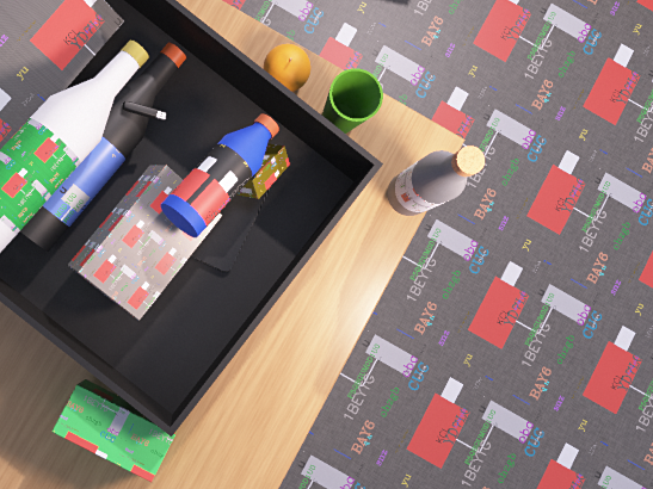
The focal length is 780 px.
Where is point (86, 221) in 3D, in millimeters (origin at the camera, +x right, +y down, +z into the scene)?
(-309, -30, 983)

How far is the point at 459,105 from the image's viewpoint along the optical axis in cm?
206.7

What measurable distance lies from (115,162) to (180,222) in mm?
134

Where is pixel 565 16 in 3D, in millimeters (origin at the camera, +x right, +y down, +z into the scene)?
(631, -608, 2142)

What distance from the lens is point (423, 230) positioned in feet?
6.626

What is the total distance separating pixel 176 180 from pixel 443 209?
121.8cm

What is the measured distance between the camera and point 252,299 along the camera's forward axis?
1.012 metres

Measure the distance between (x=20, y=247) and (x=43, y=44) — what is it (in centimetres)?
25.6

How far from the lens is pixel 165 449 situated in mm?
900

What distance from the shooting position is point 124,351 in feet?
3.206

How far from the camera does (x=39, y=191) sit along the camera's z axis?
2.757 feet

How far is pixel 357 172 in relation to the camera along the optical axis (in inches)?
39.52

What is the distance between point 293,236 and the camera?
3.375 feet

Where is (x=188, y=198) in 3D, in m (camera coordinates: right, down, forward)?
(-0.155, -0.051, 0.865)

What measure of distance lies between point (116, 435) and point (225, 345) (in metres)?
0.182

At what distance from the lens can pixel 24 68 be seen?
35.83 inches

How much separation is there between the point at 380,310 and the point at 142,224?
45.41 inches
